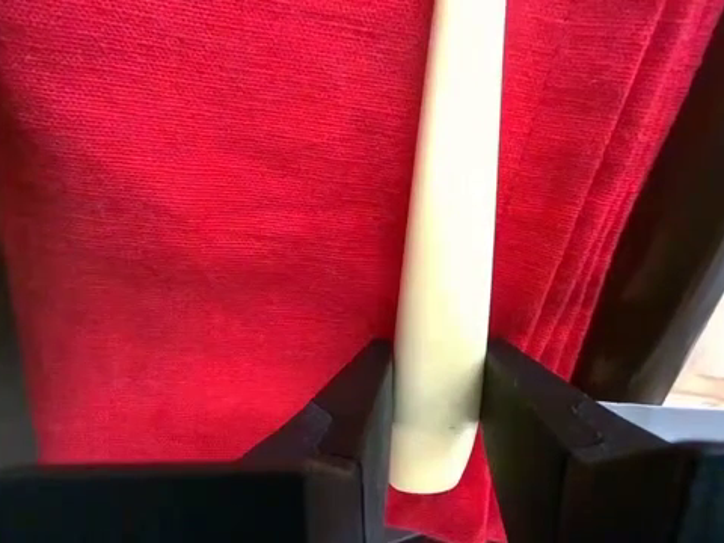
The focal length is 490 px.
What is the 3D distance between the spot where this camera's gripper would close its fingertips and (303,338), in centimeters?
2.9

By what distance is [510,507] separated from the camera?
7.9cm

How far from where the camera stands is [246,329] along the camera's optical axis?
0.109m

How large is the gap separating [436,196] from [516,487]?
0.163 ft

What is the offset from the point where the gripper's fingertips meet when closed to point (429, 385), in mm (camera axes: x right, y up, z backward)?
(-3, -3, 15)

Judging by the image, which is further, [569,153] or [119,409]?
[119,409]

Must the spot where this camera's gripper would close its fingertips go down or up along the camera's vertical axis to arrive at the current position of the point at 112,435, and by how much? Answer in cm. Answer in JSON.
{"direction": "down", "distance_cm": 2.2}

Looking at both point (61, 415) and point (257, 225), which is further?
point (61, 415)

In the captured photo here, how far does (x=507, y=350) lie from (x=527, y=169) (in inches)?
1.38

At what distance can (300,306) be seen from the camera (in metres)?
0.106

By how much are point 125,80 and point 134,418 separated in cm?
7.9

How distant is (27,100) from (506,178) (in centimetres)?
8.4

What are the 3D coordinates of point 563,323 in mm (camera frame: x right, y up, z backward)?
(45, -12, -107)

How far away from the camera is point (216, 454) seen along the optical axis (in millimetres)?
126

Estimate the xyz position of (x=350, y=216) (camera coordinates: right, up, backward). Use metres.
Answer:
(-0.002, 0.011, -0.096)

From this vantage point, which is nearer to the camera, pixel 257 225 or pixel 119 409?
pixel 257 225

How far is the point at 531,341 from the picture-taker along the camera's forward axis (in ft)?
0.356

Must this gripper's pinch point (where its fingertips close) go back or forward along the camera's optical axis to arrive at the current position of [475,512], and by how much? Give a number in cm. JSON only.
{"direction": "forward", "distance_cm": 2.2}

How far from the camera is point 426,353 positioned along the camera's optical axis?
9.2cm

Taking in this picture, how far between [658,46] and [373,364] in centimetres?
7.3

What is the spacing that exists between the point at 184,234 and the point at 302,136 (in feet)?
0.102

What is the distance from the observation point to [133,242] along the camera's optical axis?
9.9cm

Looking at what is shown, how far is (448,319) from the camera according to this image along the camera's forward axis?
0.089 metres

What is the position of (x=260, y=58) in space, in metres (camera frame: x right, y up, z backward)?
(-0.017, 0.036, -0.083)

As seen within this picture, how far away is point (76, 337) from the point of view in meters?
0.109
